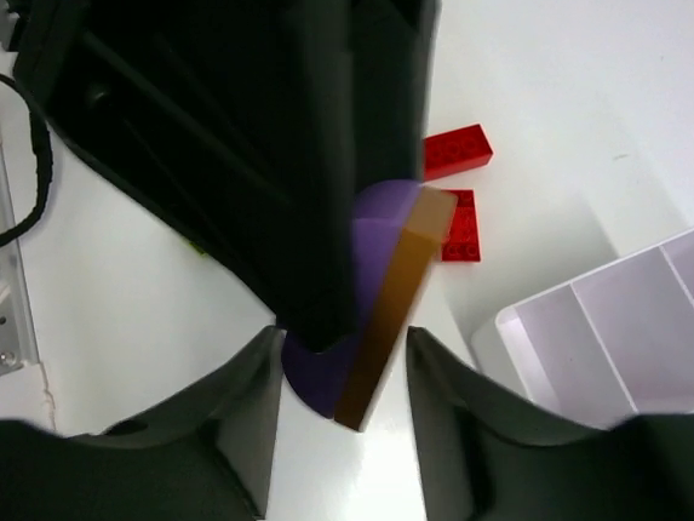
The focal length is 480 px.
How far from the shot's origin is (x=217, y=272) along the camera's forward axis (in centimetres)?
38.7

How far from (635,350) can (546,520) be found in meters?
0.332

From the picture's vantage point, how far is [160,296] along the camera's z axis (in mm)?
380

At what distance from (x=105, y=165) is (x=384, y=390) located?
296 mm

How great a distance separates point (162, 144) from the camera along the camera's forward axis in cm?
10.2

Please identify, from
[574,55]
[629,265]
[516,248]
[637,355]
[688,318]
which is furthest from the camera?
[574,55]

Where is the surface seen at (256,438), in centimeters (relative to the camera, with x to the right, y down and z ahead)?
(-2.2, 4.2, 11.3)

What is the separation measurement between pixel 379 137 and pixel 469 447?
0.270ft

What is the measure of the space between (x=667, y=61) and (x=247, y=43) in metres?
0.536

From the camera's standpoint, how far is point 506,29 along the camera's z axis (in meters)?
0.478

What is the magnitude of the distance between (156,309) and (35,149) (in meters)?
0.176

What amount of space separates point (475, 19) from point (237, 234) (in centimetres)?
46.9

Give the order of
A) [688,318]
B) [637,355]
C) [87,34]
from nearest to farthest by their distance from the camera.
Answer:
[87,34] < [688,318] < [637,355]

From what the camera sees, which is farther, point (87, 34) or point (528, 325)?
point (528, 325)

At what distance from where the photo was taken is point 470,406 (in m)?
0.085

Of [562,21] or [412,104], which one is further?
[562,21]

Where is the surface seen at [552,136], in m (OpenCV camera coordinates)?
(0.190, -0.114, 0.437)

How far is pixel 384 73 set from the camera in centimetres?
12.3

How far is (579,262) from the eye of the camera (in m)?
0.396

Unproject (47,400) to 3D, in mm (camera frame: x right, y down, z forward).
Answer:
(-220, 103, 347)

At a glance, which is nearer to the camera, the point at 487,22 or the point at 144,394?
the point at 144,394

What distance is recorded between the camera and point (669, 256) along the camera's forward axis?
30.1 centimetres

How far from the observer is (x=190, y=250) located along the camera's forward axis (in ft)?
1.288
